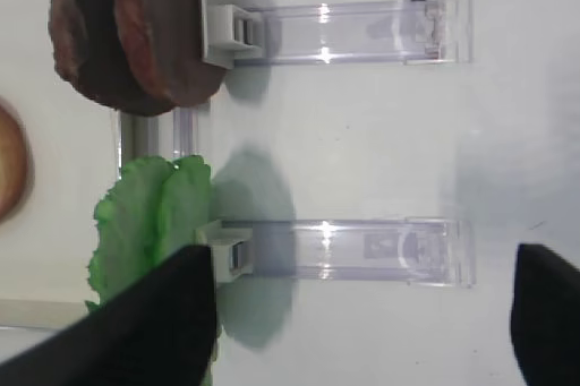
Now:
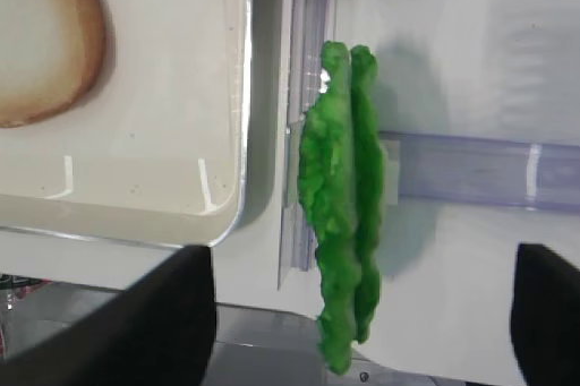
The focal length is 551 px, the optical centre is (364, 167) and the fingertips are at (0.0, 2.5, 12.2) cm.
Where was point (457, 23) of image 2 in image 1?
[290, 129]
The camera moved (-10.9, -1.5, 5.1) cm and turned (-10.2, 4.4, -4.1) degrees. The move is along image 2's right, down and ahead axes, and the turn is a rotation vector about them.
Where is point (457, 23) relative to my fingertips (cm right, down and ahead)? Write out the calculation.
Match in image 1: (290, 129)
Lens distortion: small
With the camera's turn undone = (290, 129) rotated by (10.2, -4.4, 4.1) degrees = (250, 20)
Disparity in x = 250 - 457 = -207 px
Pixels from centre = 250 - 364 = -114 px
Depth = (focal length · move right - pixels from centre · move ahead) / disparity = (551 · (-10.9) - (-114) · 5.1) / (-207) = (-6005.9 - (-581.4)) / (-207) = -5424.5 / (-207) = 26.2 cm
Right of the camera = (x - centre x) · depth / focal length = (457 - 364) · 26.2 / 551 = 4.4 cm
Down from the camera = (y - centre y) · depth / focal length = (23 - 167) · 26.2 / 551 = -6.8 cm
From the fingertips = (right, down, depth) - fingertips = (4.4, -6.8, 26.2) - (0.0, 2.5, 12.2) = (4.4, -9.3, 14.0) cm
Between the fingers? no
